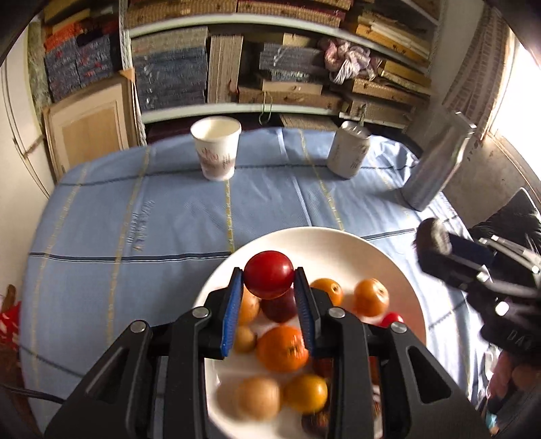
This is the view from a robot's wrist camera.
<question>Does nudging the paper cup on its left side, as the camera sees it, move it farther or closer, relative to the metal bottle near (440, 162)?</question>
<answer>closer</answer>
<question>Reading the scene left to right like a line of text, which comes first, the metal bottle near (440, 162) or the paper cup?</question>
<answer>the paper cup</answer>
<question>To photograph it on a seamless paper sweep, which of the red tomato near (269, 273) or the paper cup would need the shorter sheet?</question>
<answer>the red tomato</answer>
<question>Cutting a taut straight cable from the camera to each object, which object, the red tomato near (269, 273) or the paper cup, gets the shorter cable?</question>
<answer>the red tomato</answer>
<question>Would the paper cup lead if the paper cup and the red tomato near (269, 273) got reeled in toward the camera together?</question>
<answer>no</answer>
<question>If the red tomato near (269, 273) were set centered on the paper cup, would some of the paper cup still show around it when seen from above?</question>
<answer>yes</answer>
